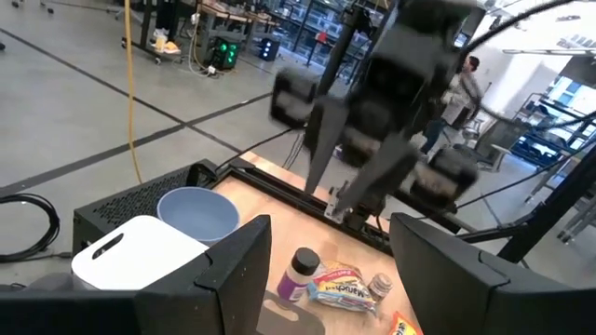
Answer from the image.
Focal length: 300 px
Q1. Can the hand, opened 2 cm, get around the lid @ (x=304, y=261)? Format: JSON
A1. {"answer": false}

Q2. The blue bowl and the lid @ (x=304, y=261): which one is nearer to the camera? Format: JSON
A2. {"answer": "lid"}

